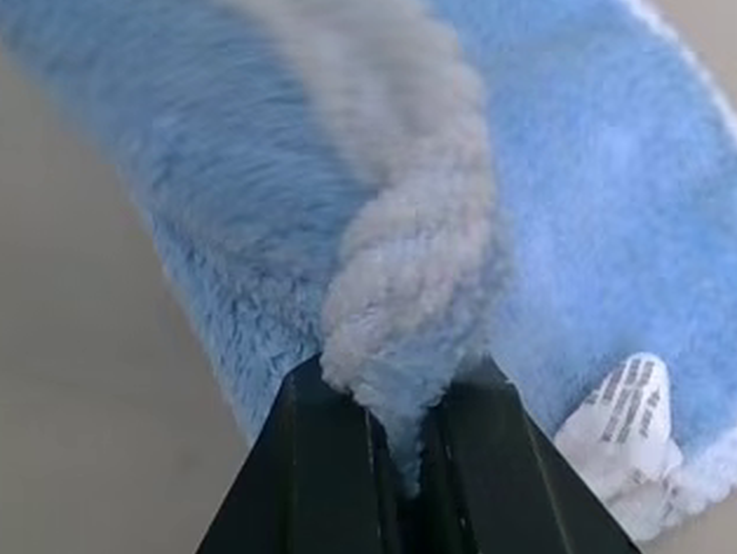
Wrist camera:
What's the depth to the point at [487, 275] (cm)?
About 7.9 centimeters.
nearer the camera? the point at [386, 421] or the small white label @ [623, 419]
The point at [386, 421].
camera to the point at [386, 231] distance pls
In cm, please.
About 7.8 centimeters.
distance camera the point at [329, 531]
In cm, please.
About 6.4 centimeters.
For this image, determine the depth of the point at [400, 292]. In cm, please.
About 7.5 centimeters.
